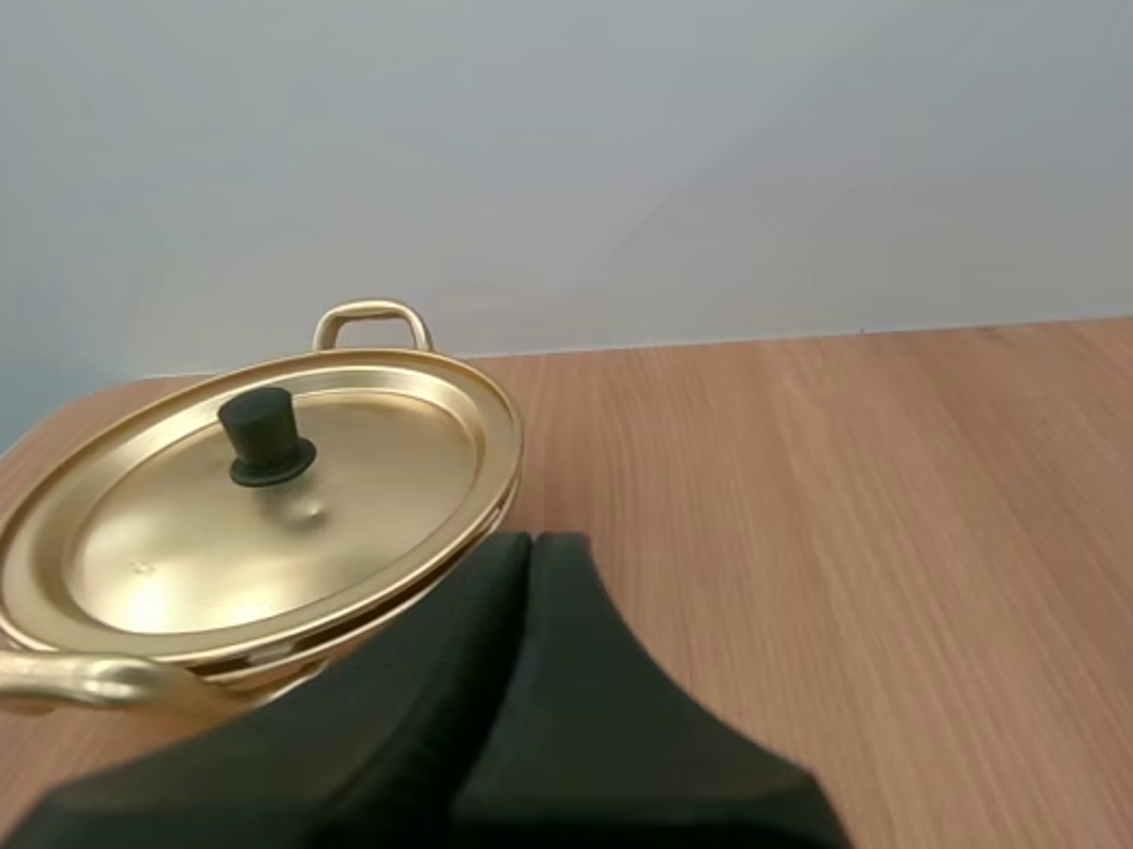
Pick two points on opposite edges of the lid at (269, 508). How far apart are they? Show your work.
Physical span ~ 16.3 cm
Edge pixels: (18, 640), (500, 388)
Span in pixels = sqrt((500 - 18)**2 + (640 - 388)**2) = 544 px
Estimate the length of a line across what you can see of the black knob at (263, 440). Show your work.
Physical span ~ 3.1 cm
Edge pixels: (243, 395), (281, 482)
Span in pixels = sqrt((281 - 243)**2 + (482 - 395)**2) = 95 px
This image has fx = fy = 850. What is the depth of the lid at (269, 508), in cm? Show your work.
Depth = focal length * physical span / span in pixels = 850 * 16.3 / 544 = 25.5 cm
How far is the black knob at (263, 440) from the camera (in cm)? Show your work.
Depth = focal length * physical span / span in pixels = 850 * 3.1 / 95 = 27.7 cm
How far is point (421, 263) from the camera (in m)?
0.480
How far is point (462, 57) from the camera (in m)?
0.422
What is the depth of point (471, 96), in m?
0.432
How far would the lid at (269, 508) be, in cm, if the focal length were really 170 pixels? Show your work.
Depth = focal length * physical span / span in pixels = 170 * 16.3 / 544 = 5.1 cm
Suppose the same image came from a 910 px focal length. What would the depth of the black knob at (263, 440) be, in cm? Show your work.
Depth = focal length * physical span / span in pixels = 910 * 3.1 / 95 = 29.7 cm
